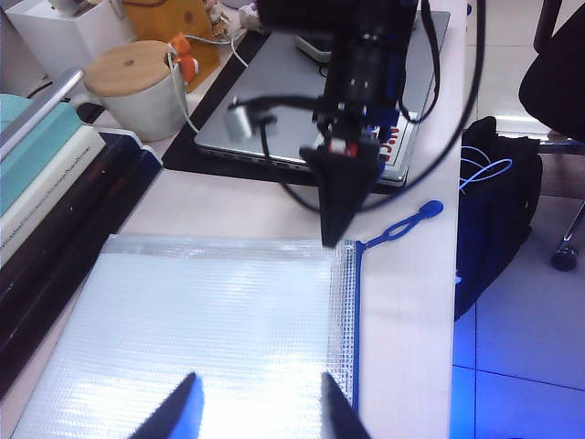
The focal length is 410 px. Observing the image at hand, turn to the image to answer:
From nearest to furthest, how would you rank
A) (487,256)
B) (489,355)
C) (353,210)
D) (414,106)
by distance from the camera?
1. (353,210)
2. (414,106)
3. (487,256)
4. (489,355)

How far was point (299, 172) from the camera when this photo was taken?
0.413 meters

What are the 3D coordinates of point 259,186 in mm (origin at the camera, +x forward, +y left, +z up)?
(425, 42, 35)

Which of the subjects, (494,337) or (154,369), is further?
(494,337)

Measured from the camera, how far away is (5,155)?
348mm

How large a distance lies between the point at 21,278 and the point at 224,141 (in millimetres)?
219

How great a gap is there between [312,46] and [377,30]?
0.822 feet

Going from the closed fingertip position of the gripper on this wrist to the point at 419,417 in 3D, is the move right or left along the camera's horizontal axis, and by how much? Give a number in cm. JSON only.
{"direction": "right", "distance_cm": 8.6}

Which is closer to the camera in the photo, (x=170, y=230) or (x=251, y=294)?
(x=251, y=294)

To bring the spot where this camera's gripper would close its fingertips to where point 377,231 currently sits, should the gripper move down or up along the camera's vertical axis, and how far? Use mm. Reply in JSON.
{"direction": "up", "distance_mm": 28}

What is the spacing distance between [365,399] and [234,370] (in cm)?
9.5

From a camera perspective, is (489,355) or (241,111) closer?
(241,111)

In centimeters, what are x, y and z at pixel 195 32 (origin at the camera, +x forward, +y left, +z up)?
(52.9, 13.3, 23.9)

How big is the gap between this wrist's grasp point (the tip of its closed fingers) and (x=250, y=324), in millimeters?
236

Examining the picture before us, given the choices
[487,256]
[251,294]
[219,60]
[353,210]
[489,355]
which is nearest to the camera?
[353,210]

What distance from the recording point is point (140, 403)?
29.6cm

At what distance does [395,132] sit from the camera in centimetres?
41.5

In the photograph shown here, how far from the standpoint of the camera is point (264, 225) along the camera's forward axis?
389 millimetres

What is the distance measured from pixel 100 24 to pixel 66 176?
0.207 metres

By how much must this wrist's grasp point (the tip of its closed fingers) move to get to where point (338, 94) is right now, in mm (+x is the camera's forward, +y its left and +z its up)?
(196, -36, 126)

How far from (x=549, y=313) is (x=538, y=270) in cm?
13.0

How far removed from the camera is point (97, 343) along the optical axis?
13.06 inches

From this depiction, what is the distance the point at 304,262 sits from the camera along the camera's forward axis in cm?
35.7

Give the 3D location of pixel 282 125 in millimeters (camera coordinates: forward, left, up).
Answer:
(443, 19, 101)

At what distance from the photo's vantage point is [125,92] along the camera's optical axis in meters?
0.430

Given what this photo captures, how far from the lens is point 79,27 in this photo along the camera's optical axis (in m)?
0.457

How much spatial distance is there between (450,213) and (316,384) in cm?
19.1
